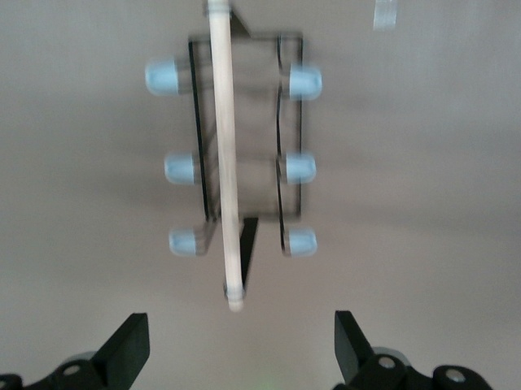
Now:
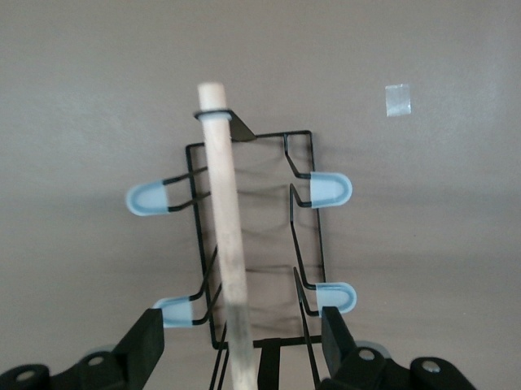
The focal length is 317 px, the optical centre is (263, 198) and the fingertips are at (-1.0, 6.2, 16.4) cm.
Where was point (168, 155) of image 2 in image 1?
[172, 49]
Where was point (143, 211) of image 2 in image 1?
[158, 92]
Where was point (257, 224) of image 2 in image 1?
[248, 119]
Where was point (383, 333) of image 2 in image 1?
[342, 218]
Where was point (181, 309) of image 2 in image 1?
[186, 164]
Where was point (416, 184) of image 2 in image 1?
[388, 93]
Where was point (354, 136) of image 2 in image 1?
[341, 44]
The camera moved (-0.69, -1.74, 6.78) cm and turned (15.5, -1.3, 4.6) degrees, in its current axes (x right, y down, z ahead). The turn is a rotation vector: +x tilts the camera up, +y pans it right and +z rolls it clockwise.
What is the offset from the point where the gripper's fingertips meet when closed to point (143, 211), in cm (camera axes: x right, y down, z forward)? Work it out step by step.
Match in image 1: (158, 92)
Lens distortion: small
Corrected for the turn = (158, 92) rotated by (-15.5, 1.3, -4.6) degrees = (166, 190)
Shift in x = 166 - 143 = 23 px
Pixels from centre = 166 - 263 = -97 px
Depth = (focal length * move right - pixels from centre * move ahead) / shift = (317 * (-0.69) - (-97) * 6.78) / 23 = (-218.73 - (-657.66)) / 23 = 438.93 / 23 = 19.1 cm
Right of the camera = (x - centre x) * depth / focal length = (143 - 263) * 19.1 / 317 = -7.2 cm
Down from the camera = (y - centre y) * depth / focal length = (211 - 198) * 19.1 / 317 = 0.8 cm
Offset = (right, down, depth) - fingertips = (-7.2, 0.8, 19.1) - (-1.0, 6.2, 16.4) = (-6.2, -5.4, 2.7) cm
Between the fingers? no
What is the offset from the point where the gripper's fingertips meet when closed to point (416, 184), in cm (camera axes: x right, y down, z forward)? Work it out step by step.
Match in image 1: (388, 93)
Lens distortion: small
Corrected for the turn = (388, 93) rotated by (-15.5, 1.3, -4.6) degrees = (384, 172)
Shift in x = 384 - 416 = -32 px
Pixels from centre = 384 - 263 = 121 px
Depth = (focal length * move right - pixels from centre * move ahead) / shift = (317 * (-0.69) - 121 * 6.78) / (-32) = (-218.73 - 820.38) / (-32) = -1039.11 / (-32) = 32.5 cm
Right of the camera ~ 15.9 cm
Down from the camera ~ -1.5 cm
Offset = (right, down, depth) - fingertips = (15.9, -1.5, 32.5) - (-1.0, 6.2, 16.4) = (16.9, -7.7, 16.1) cm
Between the fingers? no
